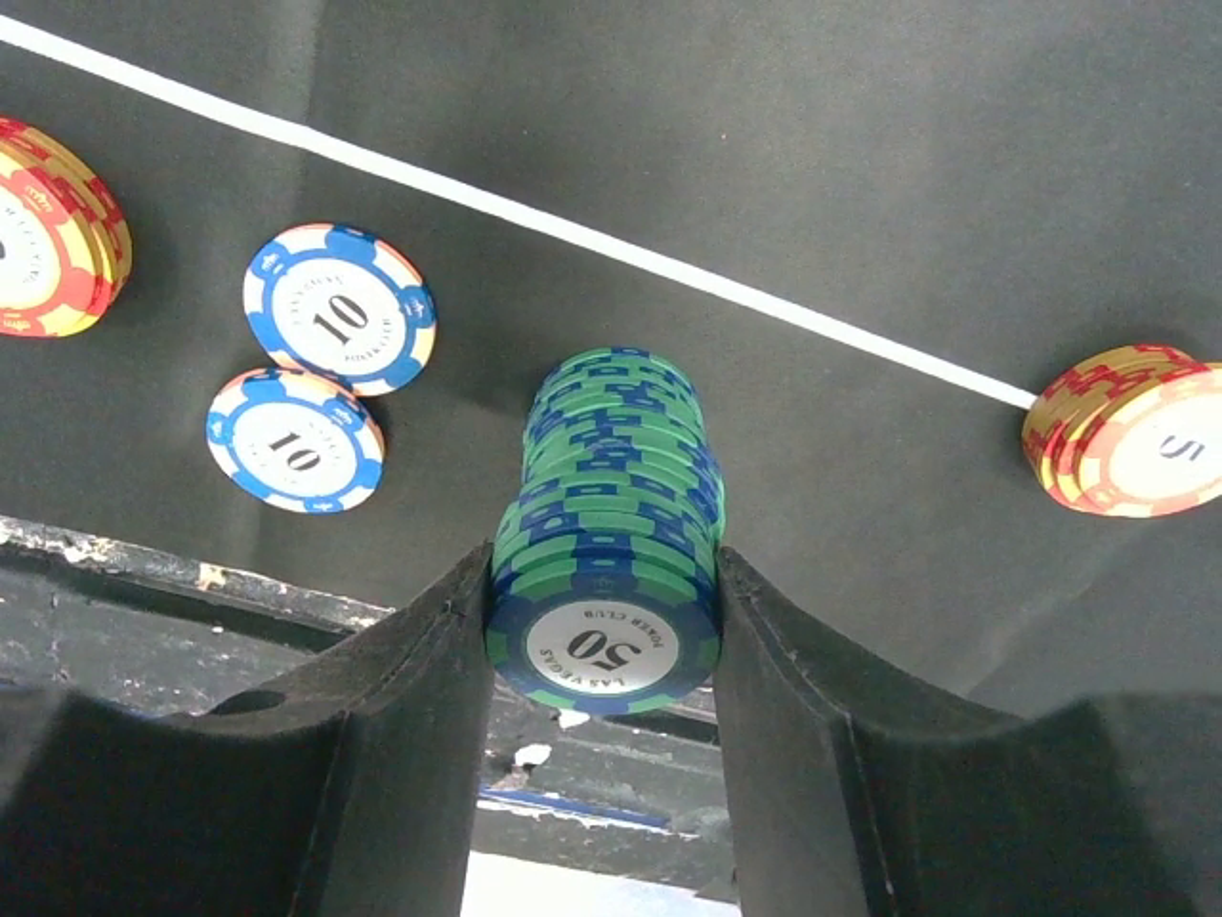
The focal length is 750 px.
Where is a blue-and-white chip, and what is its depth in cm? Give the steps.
Position in the image: (340, 310)
Edge pixels: (247, 270), (435, 340)
Size in pixels = sqrt((435 - 247)**2 + (340 - 270)**2) = 201 px
Actual size ~ 4.0 cm
Depth = focal length * actual size / size in pixels = 750 * 4.0 / 201 = 14.9 cm
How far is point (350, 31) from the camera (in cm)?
12.7
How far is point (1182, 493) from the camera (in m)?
0.17
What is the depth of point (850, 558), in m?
0.21
